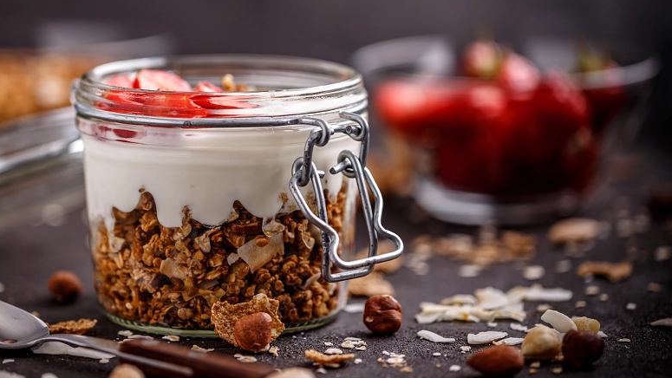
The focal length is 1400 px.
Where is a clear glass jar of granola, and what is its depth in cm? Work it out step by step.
Position in the image: (225, 185)
Edges: (86, 183), (376, 191)
Span in pixels = √((376 - 86)² + (191 - 183)²) = 290 px
True span ≈ 9.4 cm
Distance from the camera = focal length · true span / span in pixels = 1400 · 9.4 / 290 = 45.4 cm
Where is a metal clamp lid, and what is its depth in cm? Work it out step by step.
Position in the image: (364, 188)
Edges: (322, 119), (359, 276)
Span in pixels = √((359 - 322)² + (276 - 119)²) = 161 px
True span ≈ 5.1 cm
Distance from the camera = focal length · true span / span in pixels = 1400 · 5.1 / 161 = 44.3 cm
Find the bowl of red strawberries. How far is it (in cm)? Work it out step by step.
Position in the image: (500, 120)
Edges: (375, 127), (642, 113)
Span in pixels = √((642 - 375)² + (127 - 113)²) = 267 px
True span ≈ 11.9 cm
Distance from the camera = focal length · true span / span in pixels = 1400 · 11.9 / 267 = 62.4 cm
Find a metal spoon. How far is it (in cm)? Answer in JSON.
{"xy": [138, 352], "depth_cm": 42.9}
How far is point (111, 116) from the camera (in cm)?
45.6
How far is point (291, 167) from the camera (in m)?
0.45
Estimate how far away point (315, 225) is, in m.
0.45
